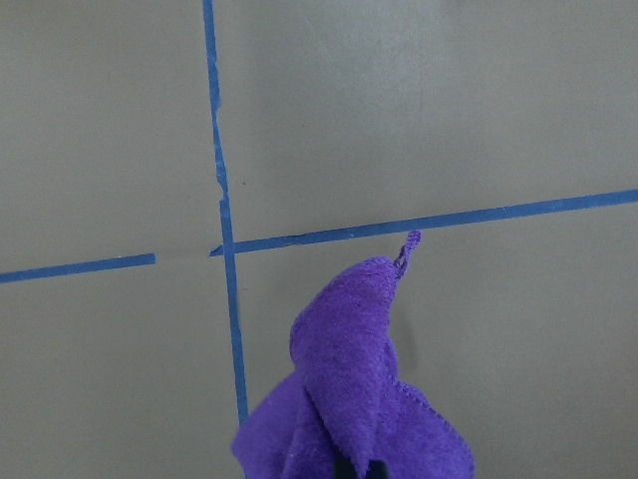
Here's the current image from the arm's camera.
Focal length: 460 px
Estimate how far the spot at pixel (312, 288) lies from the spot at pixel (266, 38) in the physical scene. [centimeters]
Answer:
Approx. 23 cm
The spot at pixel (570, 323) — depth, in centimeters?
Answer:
Approx. 37 cm
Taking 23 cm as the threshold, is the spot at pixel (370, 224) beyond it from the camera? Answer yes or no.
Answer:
Yes
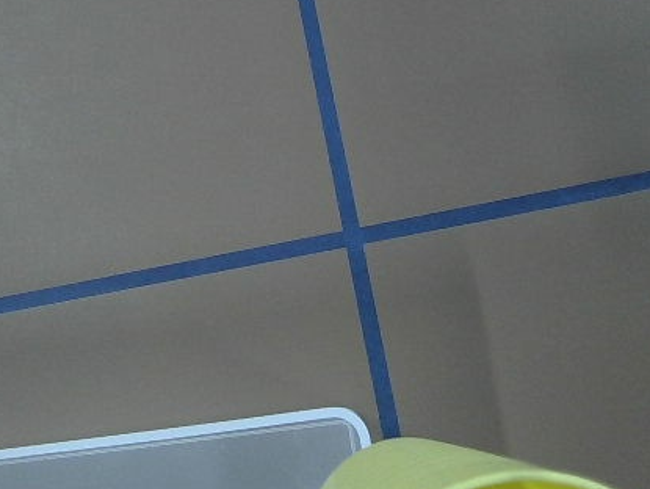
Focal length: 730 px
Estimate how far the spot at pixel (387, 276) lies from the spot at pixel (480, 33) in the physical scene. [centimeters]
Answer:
Approx. 15 cm
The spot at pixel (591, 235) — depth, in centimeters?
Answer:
Approx. 41 cm
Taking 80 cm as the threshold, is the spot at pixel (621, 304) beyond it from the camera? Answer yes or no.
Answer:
No
